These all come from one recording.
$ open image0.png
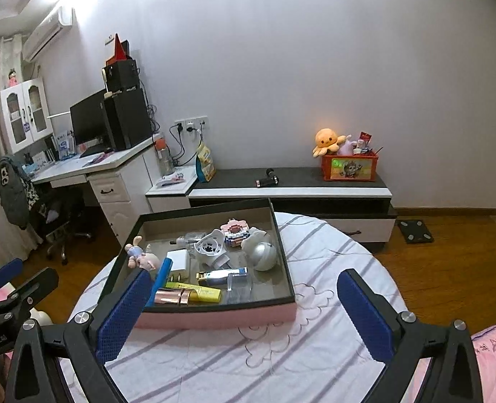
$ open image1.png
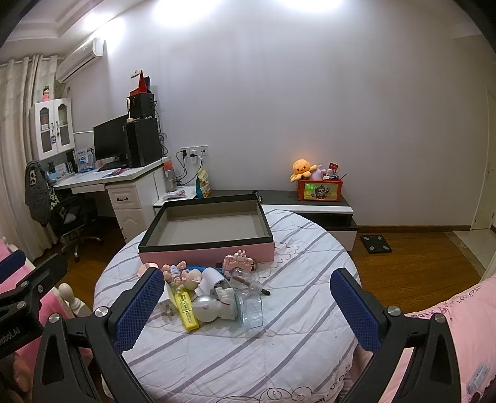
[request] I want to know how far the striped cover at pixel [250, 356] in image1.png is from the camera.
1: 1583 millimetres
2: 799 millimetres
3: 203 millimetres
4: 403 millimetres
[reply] 3
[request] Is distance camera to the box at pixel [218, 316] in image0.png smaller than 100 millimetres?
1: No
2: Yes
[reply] 1
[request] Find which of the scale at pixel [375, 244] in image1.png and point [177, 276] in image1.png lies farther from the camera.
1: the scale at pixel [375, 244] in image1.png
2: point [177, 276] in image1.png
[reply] 1
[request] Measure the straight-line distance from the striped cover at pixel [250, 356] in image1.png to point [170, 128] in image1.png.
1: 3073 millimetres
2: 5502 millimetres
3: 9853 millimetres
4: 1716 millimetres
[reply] 4
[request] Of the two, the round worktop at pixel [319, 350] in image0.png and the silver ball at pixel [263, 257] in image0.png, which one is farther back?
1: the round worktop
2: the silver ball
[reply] 2
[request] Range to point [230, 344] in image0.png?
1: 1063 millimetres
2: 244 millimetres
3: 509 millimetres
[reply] 2
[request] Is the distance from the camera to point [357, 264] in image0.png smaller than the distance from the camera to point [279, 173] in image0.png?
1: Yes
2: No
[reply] 1
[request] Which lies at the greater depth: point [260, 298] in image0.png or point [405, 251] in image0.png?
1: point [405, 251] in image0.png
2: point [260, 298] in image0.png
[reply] 1
